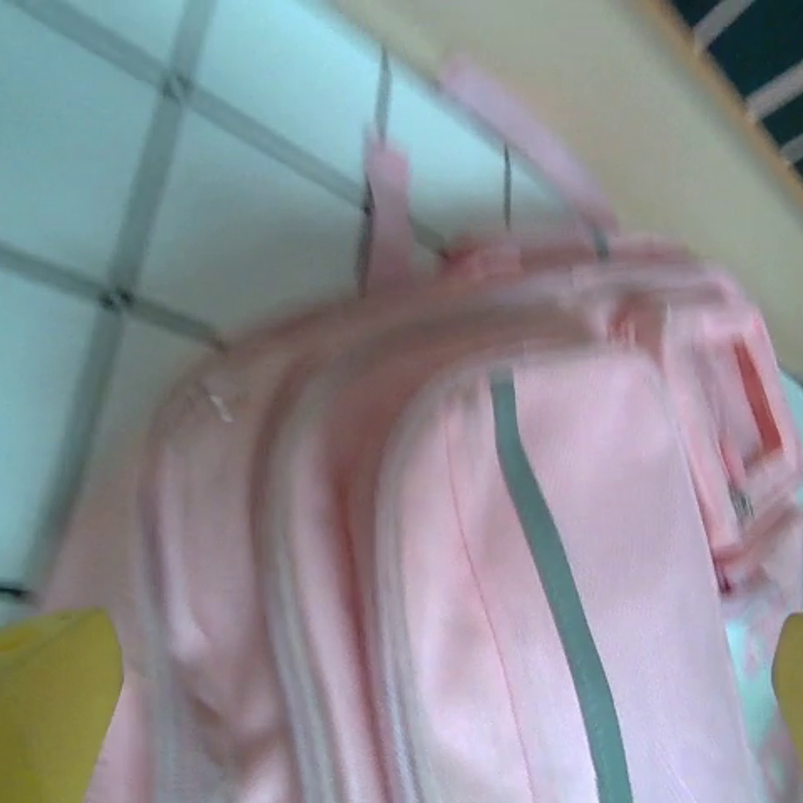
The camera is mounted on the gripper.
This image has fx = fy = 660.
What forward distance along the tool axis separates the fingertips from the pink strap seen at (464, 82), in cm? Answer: around 37.5 centimeters
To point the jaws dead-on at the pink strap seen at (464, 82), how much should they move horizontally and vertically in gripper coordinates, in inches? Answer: right 0.5 inches; up 2.8 inches
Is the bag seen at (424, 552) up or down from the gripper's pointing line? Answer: down
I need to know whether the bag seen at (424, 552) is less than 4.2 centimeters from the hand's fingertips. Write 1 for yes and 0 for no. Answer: 0
